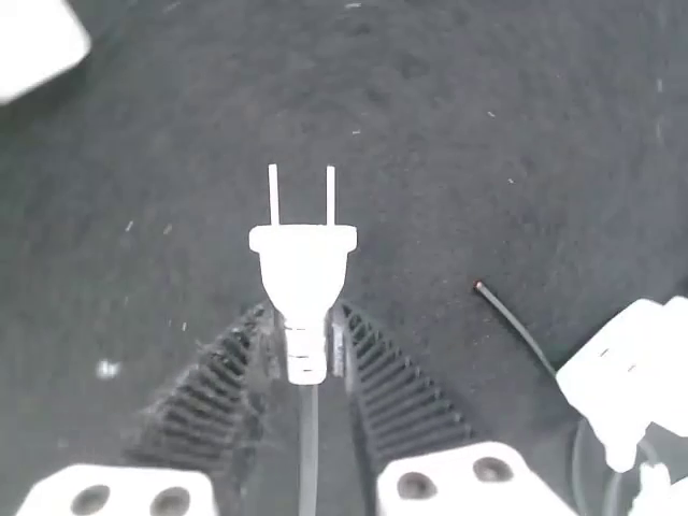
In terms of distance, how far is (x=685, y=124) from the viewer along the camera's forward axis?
186mm

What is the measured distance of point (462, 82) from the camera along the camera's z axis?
0.16m

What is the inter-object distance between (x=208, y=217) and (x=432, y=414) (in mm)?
100

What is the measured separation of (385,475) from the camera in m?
0.07

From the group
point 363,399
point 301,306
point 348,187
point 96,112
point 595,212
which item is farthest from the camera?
point 595,212

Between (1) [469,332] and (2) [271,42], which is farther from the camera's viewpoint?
(1) [469,332]

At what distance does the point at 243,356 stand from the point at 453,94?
113 mm

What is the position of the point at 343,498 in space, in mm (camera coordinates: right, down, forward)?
(2, 101, 200)

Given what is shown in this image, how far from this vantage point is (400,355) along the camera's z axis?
4.09 inches

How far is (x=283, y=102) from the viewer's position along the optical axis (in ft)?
0.51

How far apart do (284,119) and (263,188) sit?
0.02m

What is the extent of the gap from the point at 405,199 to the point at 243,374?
0.09m

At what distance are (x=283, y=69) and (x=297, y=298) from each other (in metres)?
0.07

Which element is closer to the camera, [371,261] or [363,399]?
[363,399]

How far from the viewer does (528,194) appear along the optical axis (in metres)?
0.18

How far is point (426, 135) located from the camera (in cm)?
16.7

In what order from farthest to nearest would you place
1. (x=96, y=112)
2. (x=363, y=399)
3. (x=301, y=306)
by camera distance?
(x=96, y=112), (x=301, y=306), (x=363, y=399)

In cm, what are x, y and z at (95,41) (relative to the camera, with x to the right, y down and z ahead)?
(-6.9, -5.9, 13.9)

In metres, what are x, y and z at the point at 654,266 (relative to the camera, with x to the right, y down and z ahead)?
(0.130, 0.006, 0.201)

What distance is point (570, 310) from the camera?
0.20m

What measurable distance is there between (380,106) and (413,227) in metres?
0.04

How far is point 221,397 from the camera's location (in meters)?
0.09
